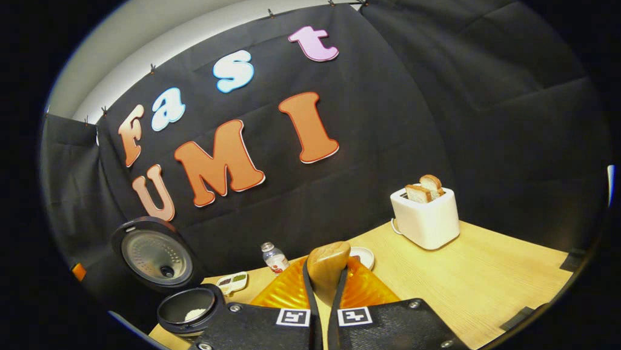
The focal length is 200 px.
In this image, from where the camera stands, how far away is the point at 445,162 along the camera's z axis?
0.771 m

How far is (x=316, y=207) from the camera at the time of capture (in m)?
0.794

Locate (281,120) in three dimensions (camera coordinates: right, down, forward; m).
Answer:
(-0.120, -0.248, 0.753)

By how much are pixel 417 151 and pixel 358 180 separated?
1.023ft

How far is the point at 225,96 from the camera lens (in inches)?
28.54

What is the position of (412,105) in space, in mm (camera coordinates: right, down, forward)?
(466, -357, 750)

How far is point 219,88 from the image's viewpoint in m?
0.718

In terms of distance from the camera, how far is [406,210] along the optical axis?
19.66 inches

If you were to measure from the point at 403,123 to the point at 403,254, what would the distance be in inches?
23.93

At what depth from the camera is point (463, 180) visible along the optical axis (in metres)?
0.685

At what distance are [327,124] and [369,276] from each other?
72.7 centimetres

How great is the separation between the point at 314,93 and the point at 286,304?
811mm

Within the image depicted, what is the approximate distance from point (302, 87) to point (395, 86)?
0.429 metres

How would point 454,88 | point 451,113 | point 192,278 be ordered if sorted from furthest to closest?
point 451,113 → point 454,88 → point 192,278

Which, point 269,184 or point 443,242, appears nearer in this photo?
point 443,242

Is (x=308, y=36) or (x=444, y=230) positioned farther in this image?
(x=308, y=36)

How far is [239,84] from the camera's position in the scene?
0.723 meters

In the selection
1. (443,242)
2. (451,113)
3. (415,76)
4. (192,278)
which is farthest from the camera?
(415,76)

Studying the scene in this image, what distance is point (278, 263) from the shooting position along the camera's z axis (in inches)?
20.53

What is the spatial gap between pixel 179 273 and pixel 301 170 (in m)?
0.611

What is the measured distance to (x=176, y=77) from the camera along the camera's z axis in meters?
0.699

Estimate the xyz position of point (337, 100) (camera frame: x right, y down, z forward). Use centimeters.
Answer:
(11.1, -35.2, 75.1)

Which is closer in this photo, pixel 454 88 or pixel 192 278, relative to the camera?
pixel 192 278
